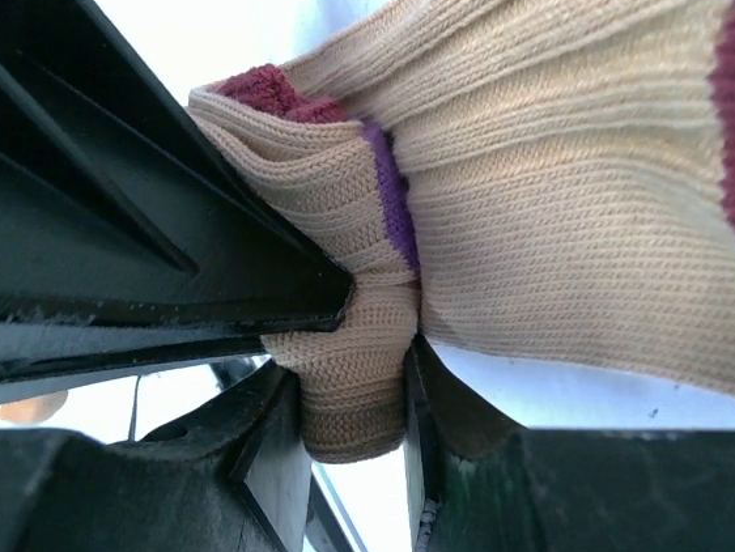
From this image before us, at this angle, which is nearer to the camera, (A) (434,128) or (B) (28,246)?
(B) (28,246)

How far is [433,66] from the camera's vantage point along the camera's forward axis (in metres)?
0.087

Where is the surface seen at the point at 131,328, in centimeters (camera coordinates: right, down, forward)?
(-3.4, 0.8, 7.4)

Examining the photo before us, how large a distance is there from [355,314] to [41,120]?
0.212ft

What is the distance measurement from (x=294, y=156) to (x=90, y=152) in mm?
34

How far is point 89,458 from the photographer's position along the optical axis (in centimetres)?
3.8

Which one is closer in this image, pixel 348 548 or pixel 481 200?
pixel 481 200

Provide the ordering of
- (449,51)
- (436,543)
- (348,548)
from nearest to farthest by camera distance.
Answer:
(436,543)
(449,51)
(348,548)

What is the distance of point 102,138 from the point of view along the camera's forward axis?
0.280ft

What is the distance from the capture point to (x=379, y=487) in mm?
251

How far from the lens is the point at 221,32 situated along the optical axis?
0.152 metres

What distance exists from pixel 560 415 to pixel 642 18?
0.087 meters

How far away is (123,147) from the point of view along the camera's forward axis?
8.7 centimetres

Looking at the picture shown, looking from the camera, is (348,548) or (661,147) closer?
(661,147)

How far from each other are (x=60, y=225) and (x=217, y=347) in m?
0.036

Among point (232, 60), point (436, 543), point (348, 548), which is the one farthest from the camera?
point (348, 548)

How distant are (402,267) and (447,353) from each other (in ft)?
0.136

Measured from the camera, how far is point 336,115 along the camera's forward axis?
102mm

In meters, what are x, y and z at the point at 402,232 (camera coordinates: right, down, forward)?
(0.007, -0.009, 0.107)

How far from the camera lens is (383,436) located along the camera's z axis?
0.116 metres

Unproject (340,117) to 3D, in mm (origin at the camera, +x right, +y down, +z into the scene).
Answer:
(-5, -32, 102)

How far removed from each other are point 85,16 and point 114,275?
43 millimetres

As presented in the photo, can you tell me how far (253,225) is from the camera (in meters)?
0.099
